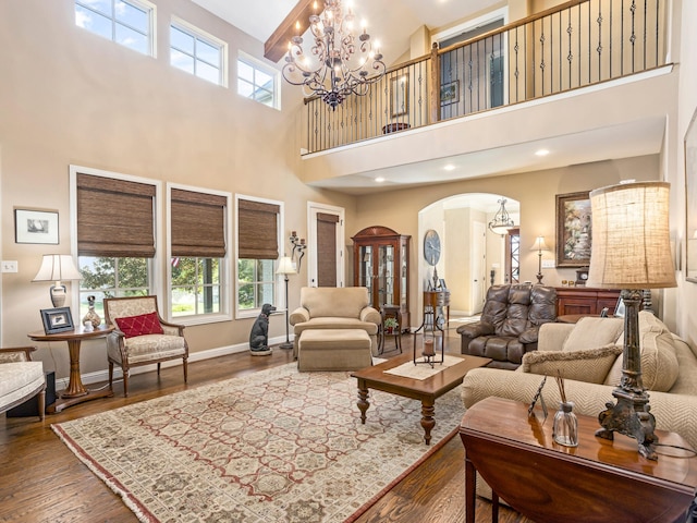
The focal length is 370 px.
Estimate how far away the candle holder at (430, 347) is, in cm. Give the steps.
Opposite edges: (431, 327), (431, 367)
Actual size ≈ 34.0 cm
Size in the image = 367 - 327 = 40 px
Distance = focal length * actual size / size in the image = 370 * 34.0 / 40 = 314.5 cm
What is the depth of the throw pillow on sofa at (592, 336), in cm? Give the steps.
Opposite edges: (569, 333), (621, 333)
Actual size ≈ 33.9 cm
Size in the image = 621 - 569 = 52 px
Distance = focal length * actual size / size in the image = 370 * 33.9 / 52 = 241.2 cm
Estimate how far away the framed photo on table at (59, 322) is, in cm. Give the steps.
Opposite edges: (41, 321), (72, 316)
Actual size ≈ 27.9 cm
Size in the image = sqrt((72 - 41)^2 + (321 - 316)^2) = 31 px
Distance = focal length * actual size / size in the image = 370 * 27.9 / 31 = 333.0 cm
